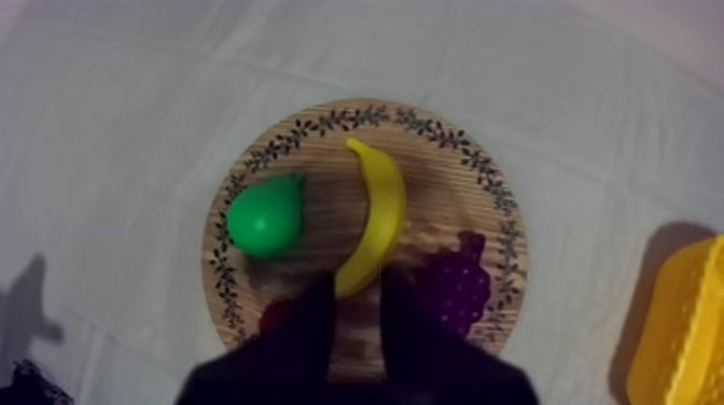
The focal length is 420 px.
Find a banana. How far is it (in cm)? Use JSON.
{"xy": [377, 215], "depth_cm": 35.6}
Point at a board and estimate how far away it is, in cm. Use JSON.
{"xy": [453, 183], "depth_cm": 38.7}
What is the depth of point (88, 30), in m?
0.437
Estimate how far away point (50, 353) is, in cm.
37.0
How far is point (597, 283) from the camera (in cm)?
37.7
